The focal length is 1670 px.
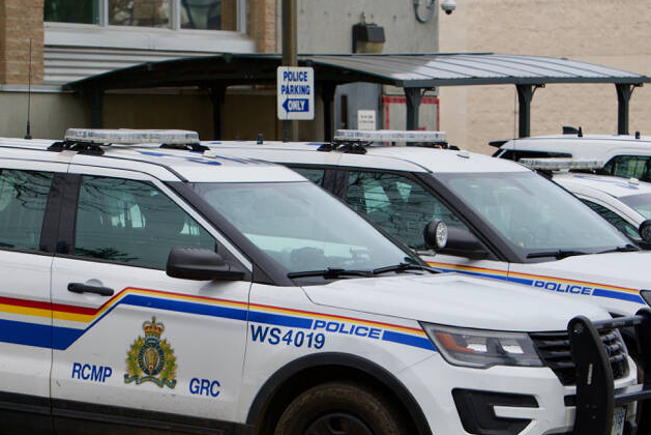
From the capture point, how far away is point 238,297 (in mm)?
8360

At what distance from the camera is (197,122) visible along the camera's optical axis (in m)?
21.7

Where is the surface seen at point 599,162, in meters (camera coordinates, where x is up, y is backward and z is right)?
(0.46, -14.00, 2.28)

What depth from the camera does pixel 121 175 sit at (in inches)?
353

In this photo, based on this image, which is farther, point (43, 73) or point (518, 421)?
point (43, 73)

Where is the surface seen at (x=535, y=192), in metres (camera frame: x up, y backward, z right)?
(0.17, -11.25, 1.41)

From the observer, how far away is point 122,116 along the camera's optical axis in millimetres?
20433

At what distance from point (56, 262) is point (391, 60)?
36.9ft

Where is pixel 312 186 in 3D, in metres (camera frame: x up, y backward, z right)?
(0.18, -9.67, -0.08)

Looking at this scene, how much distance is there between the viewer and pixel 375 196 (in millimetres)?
11025

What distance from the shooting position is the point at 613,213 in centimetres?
1229

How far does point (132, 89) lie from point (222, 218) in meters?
11.9

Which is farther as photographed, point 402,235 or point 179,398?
point 402,235

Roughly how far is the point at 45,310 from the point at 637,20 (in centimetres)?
3250

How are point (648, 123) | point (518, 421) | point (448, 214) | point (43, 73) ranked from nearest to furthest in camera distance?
1. point (518, 421)
2. point (448, 214)
3. point (43, 73)
4. point (648, 123)

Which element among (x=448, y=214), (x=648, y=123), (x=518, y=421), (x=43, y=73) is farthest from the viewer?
(x=648, y=123)

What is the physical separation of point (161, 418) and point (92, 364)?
19.2 inches

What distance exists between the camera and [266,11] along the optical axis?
2192 centimetres

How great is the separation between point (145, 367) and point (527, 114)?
39.7ft

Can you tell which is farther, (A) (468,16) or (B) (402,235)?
(A) (468,16)

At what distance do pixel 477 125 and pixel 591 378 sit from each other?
34472 millimetres

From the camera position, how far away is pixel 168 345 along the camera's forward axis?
849cm

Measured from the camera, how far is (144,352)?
854 cm
